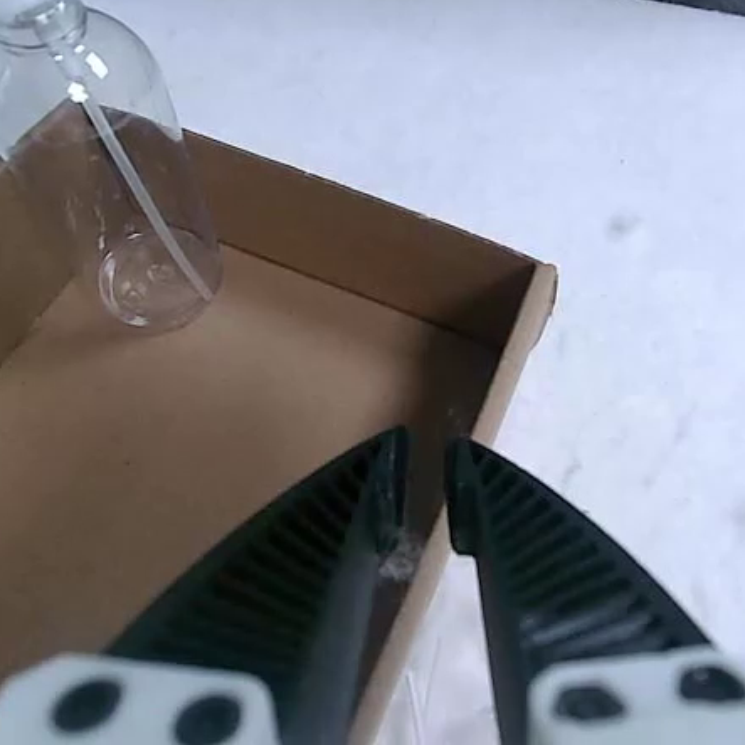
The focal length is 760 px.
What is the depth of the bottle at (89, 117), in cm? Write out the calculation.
Physical span: about 4.4 cm
Edges: (0, 151), (165, 90)
Apparent span = sqrt((165 - 0)^2 + (151 - 90)^2) = 176 px
Distance from the camera = focal length * physical span / apparent span = 760 * 4.4 / 176 = 19.0 cm
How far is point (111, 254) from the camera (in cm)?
23.5
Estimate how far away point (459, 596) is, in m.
0.228
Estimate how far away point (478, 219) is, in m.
0.311
